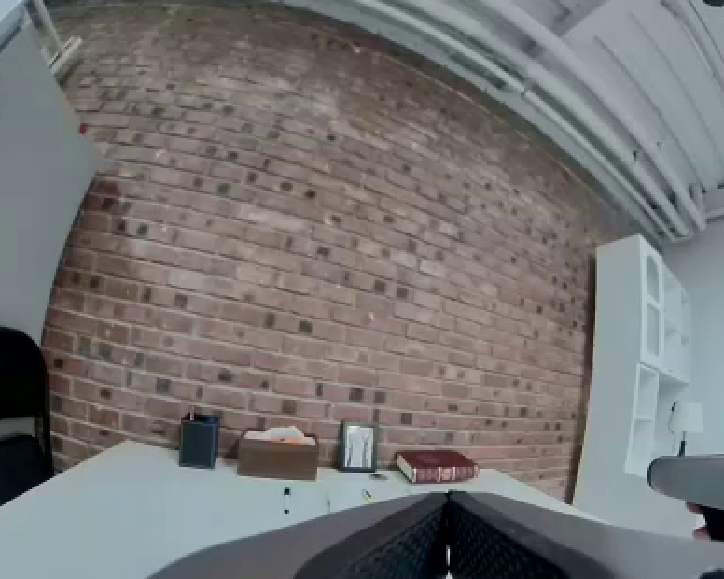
Work out how far the spot at pixel (x=237, y=206) is from the camera's viewpoint. (Unit: centimetres) Just the number. -> 89.4
Report the depth value at the spot at pixel (x=280, y=441). (Unit: centimetres) Just the number. -> 67.0
Of the spot at pixel (x=333, y=206) and the spot at pixel (x=275, y=464), which one is farther from the camera? -> spot at pixel (x=333, y=206)
If you stretched a string from the spot at pixel (x=586, y=471) straight to the spot at pixel (x=333, y=206), how long would it be, in centimetres? Just the number. -> 155.6
What is the distance between the camera and the spot at pixel (x=586, y=471), in centimetres? Just the number. -> 84.1
Distance, the spot at pixel (x=280, y=441) to the spot at pixel (x=275, y=464), in centimetres? Just the number. -> 5.8
Let me know the depth of the spot at pixel (x=486, y=417). (Unit: centimetres) Just the number. -> 91.3
